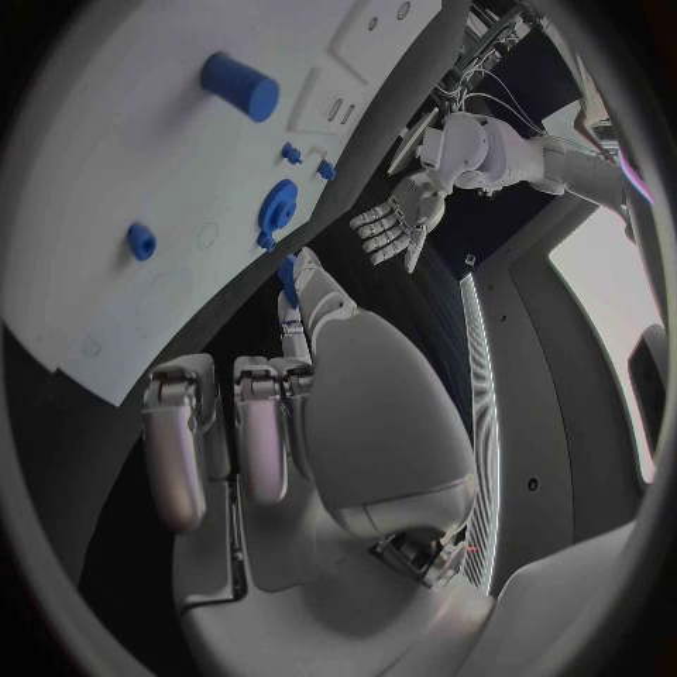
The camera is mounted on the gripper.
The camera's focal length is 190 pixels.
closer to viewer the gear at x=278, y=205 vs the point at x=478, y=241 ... The gear at x=278, y=205.
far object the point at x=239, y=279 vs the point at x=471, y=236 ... The point at x=471, y=236.
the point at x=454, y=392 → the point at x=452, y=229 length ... 2.0 m.
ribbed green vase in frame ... No.
